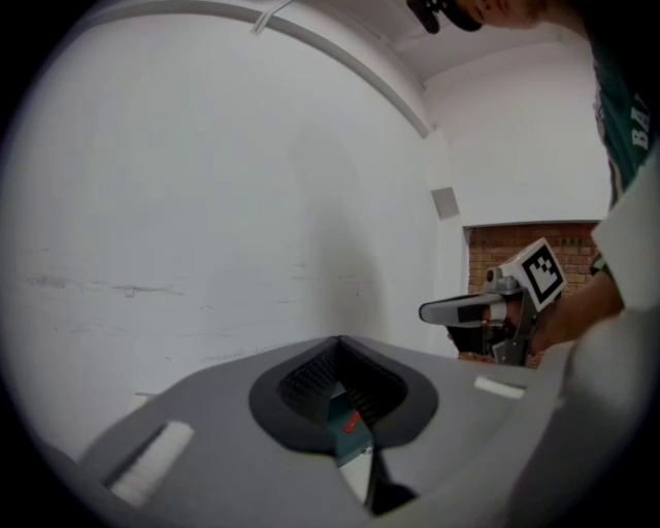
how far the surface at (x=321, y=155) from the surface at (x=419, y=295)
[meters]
About 0.778 meters.
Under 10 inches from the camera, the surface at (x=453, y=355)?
No.
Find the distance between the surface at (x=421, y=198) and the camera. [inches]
About 30.8 inches.
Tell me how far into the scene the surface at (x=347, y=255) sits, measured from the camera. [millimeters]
About 473 millimeters.
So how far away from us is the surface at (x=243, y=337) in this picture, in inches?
About 11.9 inches.
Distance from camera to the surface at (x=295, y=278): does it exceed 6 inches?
Yes.
